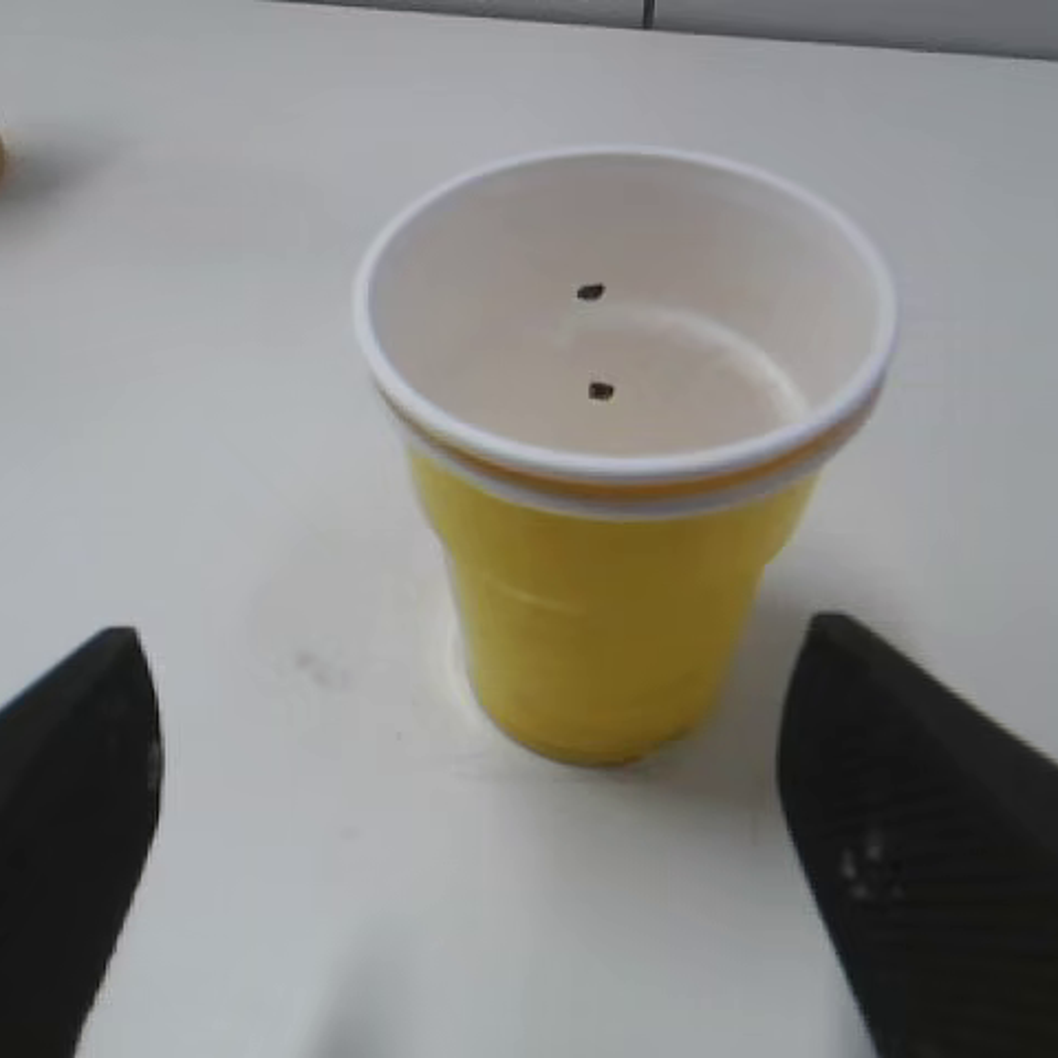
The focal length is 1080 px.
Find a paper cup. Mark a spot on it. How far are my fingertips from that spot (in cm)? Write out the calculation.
Where the fingertips would meet: pixel (476, 715), depth ~ 12.1 cm
Paper cup: pixel (627, 347), depth ~ 18.3 cm
Ahead = object depth - fingertip depth = 18.3 - 12.1 = 6.2 cm
Right of the fingertips ~ 2.5 cm
Down from the fingertips ~ -5.0 cm
Straight-line distance = sqrt(ahead**2 + right**2 + down**2) = sqrt(6.2**2 + 2.5**2 + (-5.0)**2) = 8.3 cm
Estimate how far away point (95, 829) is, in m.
0.100
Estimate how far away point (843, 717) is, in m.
0.107
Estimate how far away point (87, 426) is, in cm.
25.3
